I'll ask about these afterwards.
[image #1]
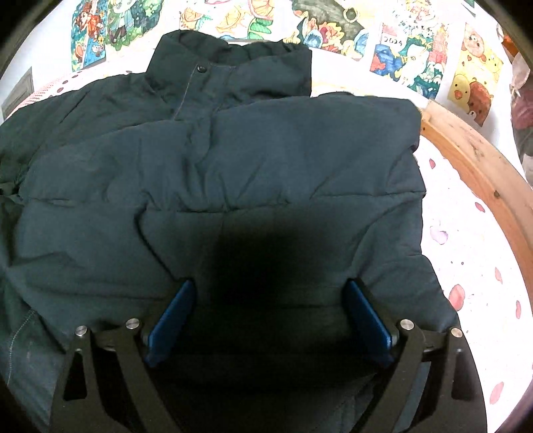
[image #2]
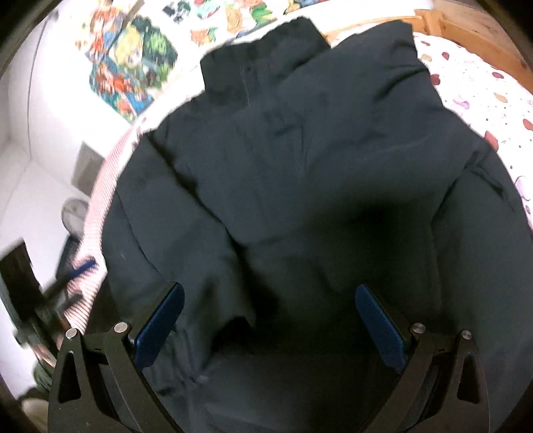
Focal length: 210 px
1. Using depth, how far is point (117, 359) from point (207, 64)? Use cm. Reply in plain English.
The 3D distance between point (117, 359) and point (207, 64) comes to 43.9 centimetres.
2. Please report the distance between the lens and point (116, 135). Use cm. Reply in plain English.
Along the camera's viewing axis, point (116, 135) is 84.0 centimetres out.
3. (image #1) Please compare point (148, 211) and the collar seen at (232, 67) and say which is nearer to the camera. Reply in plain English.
Weighing point (148, 211) against the collar seen at (232, 67) for camera distance, the nearer is point (148, 211).
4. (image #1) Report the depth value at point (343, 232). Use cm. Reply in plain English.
The depth at point (343, 232) is 11.3 centimetres.
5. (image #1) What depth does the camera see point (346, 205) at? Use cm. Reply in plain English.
The depth at point (346, 205) is 11.9 centimetres.
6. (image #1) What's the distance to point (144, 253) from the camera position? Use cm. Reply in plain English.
The estimated depth of point (144, 253) from the camera is 10.7 centimetres.
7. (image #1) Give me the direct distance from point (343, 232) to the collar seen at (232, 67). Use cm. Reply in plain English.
The distance from point (343, 232) to the collar seen at (232, 67) is 25.8 centimetres.
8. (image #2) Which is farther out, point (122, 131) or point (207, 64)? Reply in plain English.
Of point (122, 131) and point (207, 64), the one with the larger depth is point (122, 131).
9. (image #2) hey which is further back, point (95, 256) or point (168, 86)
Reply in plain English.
Out of point (95, 256) and point (168, 86), the one further from the camera is point (168, 86).
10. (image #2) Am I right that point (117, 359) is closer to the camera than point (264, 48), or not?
Yes
